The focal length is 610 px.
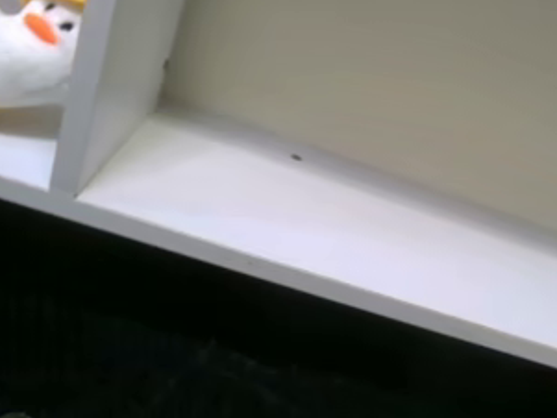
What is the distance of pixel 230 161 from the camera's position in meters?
0.42

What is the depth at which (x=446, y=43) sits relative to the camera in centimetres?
45.8

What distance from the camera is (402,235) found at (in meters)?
0.41

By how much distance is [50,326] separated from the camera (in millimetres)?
355

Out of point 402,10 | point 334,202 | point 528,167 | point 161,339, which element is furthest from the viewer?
point 528,167

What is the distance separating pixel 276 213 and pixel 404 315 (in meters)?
0.10

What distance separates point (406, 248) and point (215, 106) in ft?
0.66

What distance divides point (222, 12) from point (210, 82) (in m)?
0.05

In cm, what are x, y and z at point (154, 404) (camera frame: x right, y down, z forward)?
(-6.6, 10.5, 32.5)

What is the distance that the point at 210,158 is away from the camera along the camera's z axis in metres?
0.41

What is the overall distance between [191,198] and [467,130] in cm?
24.9

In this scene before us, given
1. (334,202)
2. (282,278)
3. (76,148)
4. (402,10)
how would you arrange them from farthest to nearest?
(402,10) > (334,202) > (282,278) > (76,148)

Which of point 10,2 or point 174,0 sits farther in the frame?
point 174,0

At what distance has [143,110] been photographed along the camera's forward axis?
0.42 m

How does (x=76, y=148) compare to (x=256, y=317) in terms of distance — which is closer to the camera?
(x=76, y=148)

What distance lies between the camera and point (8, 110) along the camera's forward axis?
1.229 ft

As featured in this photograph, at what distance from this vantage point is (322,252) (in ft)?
1.13

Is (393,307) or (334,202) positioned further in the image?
(334,202)

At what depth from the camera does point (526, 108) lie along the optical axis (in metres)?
0.47

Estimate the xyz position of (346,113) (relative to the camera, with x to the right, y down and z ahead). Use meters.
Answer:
(0.056, -0.076, 0.488)

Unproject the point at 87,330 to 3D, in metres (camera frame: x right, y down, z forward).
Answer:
(-0.110, 0.071, 0.360)

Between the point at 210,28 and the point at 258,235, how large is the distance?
20.5cm

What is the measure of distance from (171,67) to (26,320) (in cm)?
22.6
